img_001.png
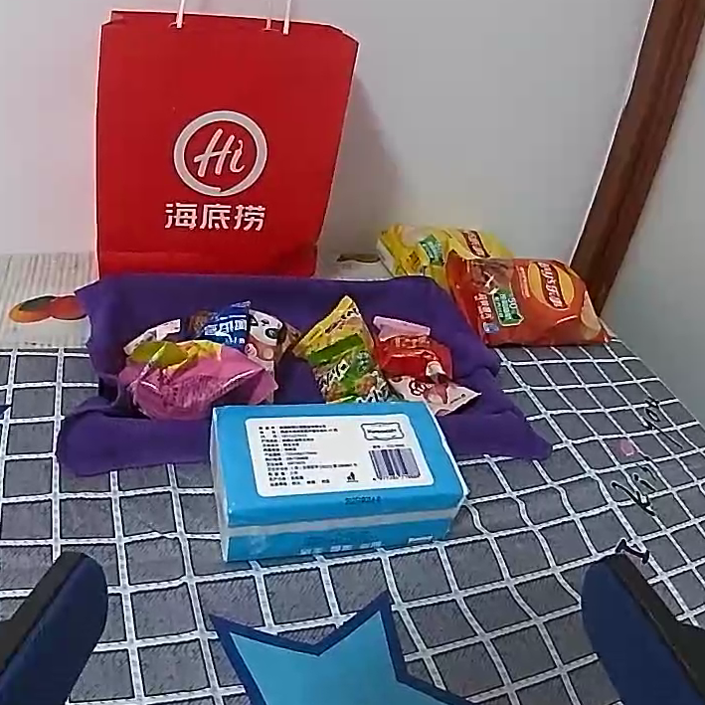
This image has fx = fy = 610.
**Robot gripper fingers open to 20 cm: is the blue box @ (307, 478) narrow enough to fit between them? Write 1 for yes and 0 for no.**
1

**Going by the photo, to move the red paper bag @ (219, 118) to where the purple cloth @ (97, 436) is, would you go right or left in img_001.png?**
left

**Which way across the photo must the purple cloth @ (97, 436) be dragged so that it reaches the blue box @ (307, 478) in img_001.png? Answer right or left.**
right

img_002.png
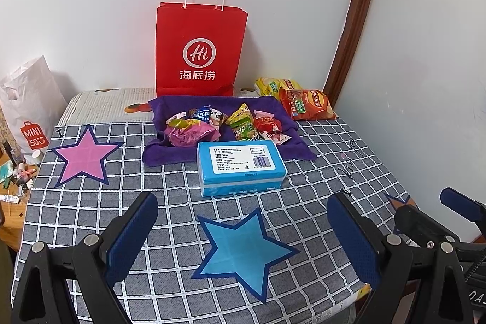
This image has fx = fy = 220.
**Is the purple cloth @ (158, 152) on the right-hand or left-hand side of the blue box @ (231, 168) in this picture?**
left

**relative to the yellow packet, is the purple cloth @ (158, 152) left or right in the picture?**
left

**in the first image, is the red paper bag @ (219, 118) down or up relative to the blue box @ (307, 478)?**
up

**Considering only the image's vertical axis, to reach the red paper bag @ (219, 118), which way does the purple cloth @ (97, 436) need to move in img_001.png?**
up

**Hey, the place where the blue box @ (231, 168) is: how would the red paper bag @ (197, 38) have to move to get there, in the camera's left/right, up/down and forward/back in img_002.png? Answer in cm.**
right by 9.1 cm, then down by 29.4 cm, then back by 12.2 cm

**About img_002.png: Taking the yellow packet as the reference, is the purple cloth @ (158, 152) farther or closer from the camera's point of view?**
closer

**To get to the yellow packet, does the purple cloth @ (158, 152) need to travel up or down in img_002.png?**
up

